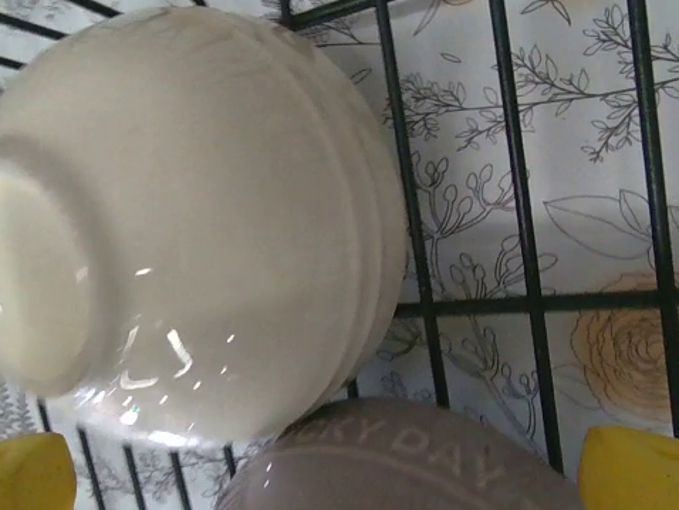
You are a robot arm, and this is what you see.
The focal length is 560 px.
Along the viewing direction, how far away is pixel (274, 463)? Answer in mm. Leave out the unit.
133
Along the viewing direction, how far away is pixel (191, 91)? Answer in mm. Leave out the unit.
102
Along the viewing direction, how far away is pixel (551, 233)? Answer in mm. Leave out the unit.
144
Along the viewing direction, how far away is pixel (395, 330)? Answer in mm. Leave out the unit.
171
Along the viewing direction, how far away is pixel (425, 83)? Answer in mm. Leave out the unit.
151
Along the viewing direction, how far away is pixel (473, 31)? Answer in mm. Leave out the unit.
143
